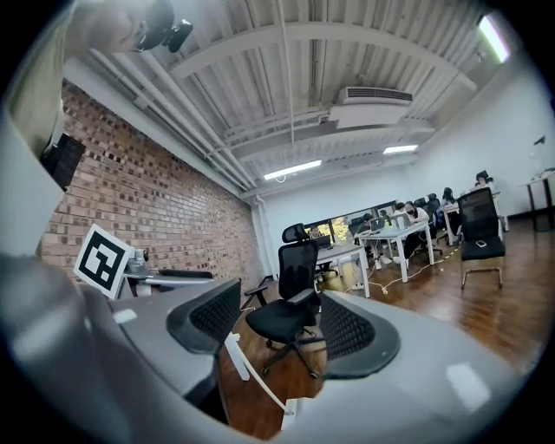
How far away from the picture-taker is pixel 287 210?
3852 millimetres

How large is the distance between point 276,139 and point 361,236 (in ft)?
8.263

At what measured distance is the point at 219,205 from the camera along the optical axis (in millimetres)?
2242

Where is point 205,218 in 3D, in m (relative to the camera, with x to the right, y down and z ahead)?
(-1.051, 0.008, 1.736)

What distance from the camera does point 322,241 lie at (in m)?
2.321

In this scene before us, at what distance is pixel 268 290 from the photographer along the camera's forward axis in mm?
2773

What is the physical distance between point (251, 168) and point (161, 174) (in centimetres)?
225.7

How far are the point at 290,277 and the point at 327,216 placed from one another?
9.494 ft

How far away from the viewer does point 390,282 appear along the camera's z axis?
5.025 feet

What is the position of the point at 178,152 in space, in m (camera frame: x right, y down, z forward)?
(-1.316, -0.857, 1.371)

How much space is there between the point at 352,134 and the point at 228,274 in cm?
336.7

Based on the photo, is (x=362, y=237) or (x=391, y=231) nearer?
(x=391, y=231)

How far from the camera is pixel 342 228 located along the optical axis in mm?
3761

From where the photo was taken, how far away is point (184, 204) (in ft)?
4.524

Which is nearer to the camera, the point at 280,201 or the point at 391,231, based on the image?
the point at 391,231

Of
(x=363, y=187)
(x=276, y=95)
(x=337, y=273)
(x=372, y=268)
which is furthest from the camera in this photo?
(x=363, y=187)

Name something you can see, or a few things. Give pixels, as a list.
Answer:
- dustpan handle (251, 368)

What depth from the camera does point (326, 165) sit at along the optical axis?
3.289 m
